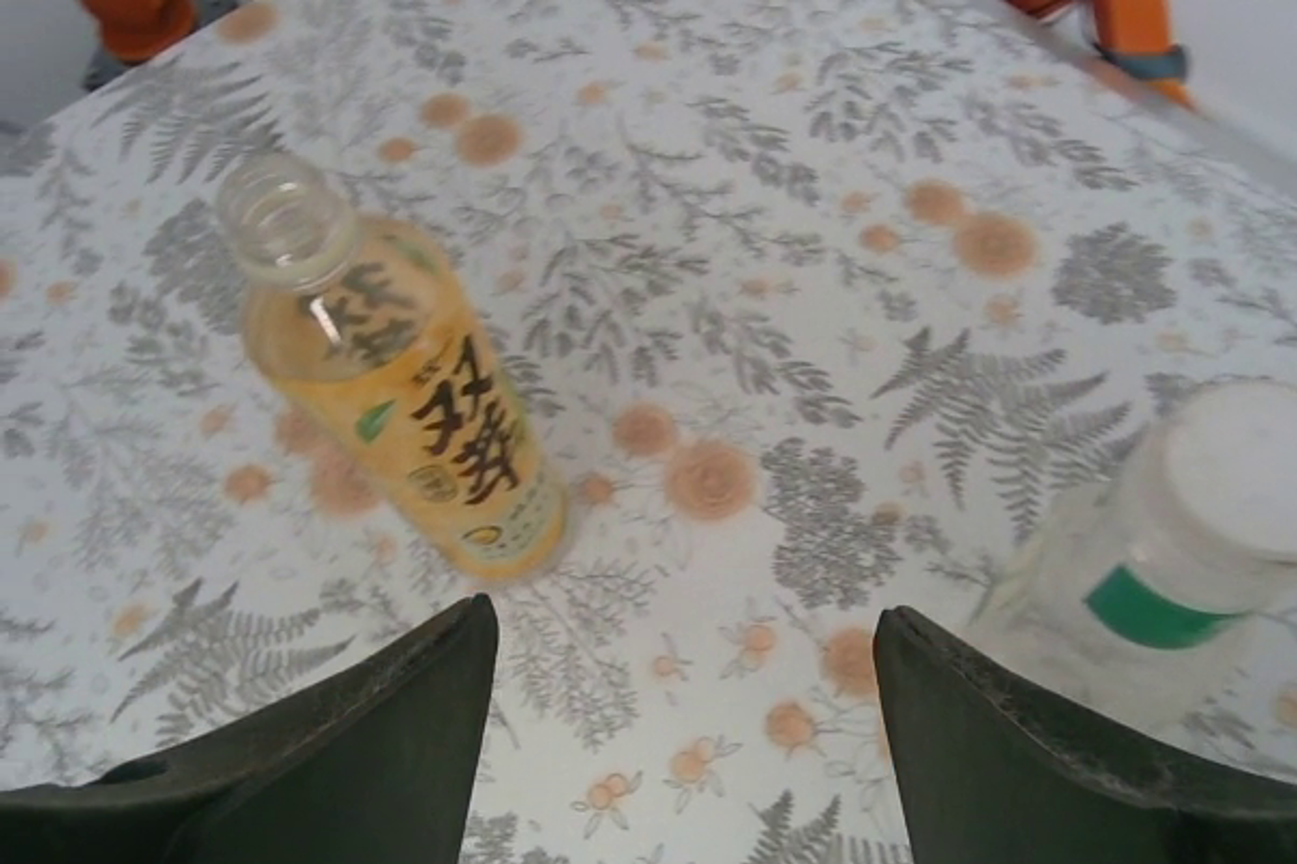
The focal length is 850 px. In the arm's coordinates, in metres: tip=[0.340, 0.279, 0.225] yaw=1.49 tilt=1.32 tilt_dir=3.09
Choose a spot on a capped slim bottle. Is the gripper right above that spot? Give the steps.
Capped slim bottle: at (1194, 539)
Going straight down, the gripper lands at: (734, 789)
Offset right in the picture: about 0.097 m
Offset up in the picture: about 0.019 m
Picture right, in the arm's axes = (cos(yaw), sin(yaw)) = (cos(1.49), sin(1.49)) = (0.081, 0.997)
Picture up, in the arm's axes = (-sin(yaw), cos(yaw)) = (-0.997, 0.081)
Move = offset right * picture right + offset up * picture up = 0.097 * (0.081, 0.997) + 0.019 * (-0.997, 0.081) = (-0.011, 0.098) m
Target = tip + move = (0.340, 0.279) + (-0.011, 0.098) = (0.329, 0.377) m
Distance to move = sqrt((-0.011)^2 + 0.098^2) = 0.099 m
Lined up (within 0.02 m)? 0.099 >= 0.02, so no
